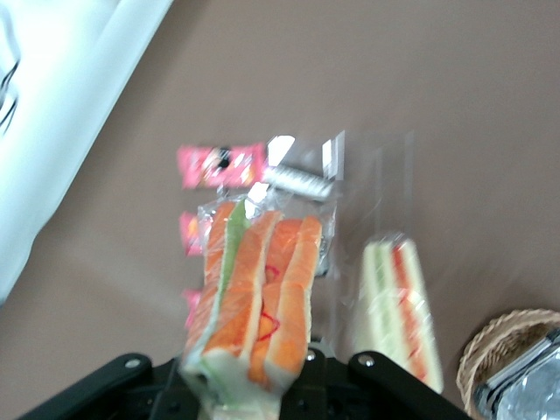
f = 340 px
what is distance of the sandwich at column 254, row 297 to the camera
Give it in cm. ~11.7 cm
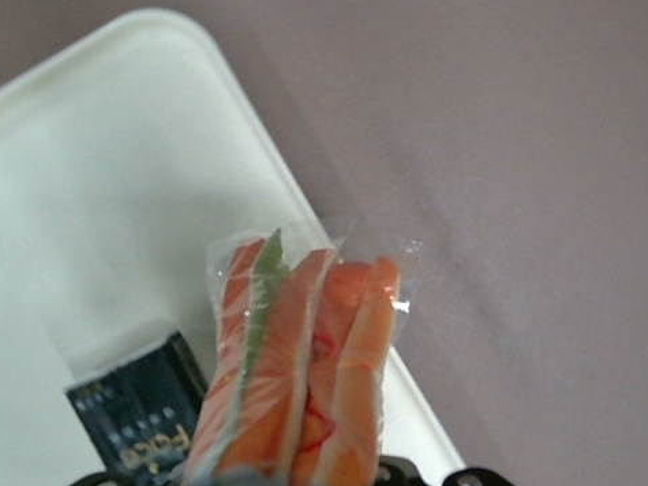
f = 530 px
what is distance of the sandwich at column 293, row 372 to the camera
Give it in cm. ~11.9 cm
